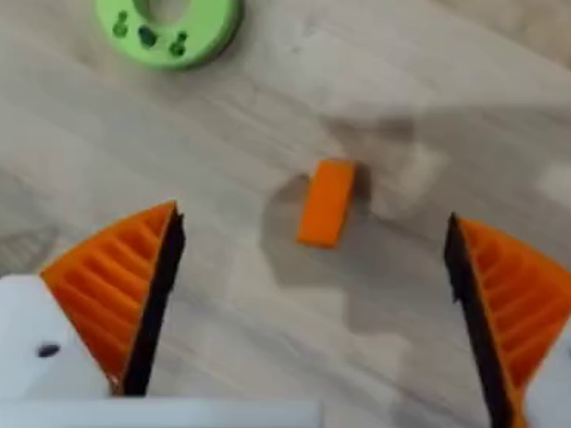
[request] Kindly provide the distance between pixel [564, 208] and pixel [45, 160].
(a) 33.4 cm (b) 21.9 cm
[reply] a
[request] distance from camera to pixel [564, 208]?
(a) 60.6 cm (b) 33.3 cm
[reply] b
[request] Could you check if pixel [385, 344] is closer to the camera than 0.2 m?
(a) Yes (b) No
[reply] b
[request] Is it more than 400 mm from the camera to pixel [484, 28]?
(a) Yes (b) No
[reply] b
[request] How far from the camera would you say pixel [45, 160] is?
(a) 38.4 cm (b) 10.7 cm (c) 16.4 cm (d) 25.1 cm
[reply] a
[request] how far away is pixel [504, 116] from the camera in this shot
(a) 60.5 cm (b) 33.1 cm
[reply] b
